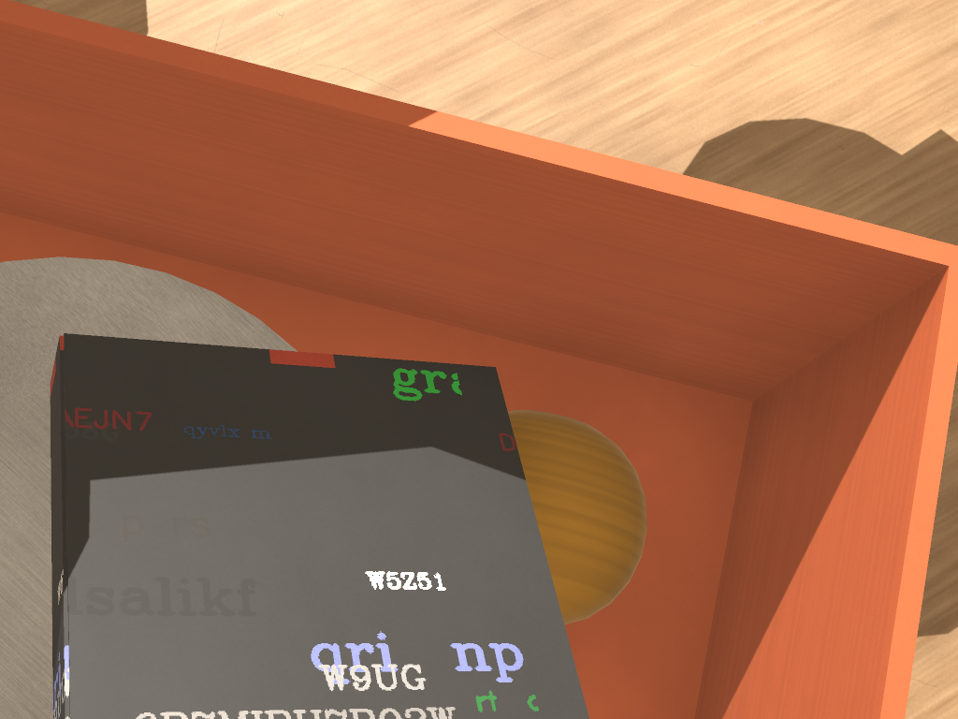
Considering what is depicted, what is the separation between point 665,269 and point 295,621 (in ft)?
0.47

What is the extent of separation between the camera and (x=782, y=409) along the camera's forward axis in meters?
0.48

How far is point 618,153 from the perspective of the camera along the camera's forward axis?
53.8 cm

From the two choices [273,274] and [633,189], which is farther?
[273,274]

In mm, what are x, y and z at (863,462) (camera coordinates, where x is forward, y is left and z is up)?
(384, -103, -27)

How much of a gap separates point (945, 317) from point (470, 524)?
135 millimetres

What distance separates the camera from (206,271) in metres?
0.51

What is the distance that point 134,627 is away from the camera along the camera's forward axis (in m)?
0.34

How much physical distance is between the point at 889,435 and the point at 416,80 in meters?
0.24

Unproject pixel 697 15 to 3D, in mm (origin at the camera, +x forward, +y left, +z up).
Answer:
(555, -84, 133)

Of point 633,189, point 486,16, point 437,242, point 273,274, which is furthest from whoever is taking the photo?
point 486,16

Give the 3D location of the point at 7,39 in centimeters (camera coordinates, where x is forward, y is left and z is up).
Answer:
(35.5, 11.7, 7.9)

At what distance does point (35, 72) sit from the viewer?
0.37m

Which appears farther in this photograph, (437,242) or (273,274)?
(273,274)

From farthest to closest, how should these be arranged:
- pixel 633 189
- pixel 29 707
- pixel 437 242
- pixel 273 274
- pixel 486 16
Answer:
pixel 486 16
pixel 273 274
pixel 437 242
pixel 29 707
pixel 633 189

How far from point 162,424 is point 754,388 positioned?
0.714 ft

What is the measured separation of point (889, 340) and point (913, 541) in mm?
69

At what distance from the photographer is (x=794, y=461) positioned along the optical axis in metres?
0.45

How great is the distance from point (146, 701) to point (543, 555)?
0.385 feet

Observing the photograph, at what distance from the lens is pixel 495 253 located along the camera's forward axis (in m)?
0.43

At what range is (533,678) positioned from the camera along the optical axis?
36.5 centimetres

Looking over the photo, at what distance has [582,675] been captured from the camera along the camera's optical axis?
489 millimetres

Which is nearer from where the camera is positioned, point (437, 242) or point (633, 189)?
point (633, 189)
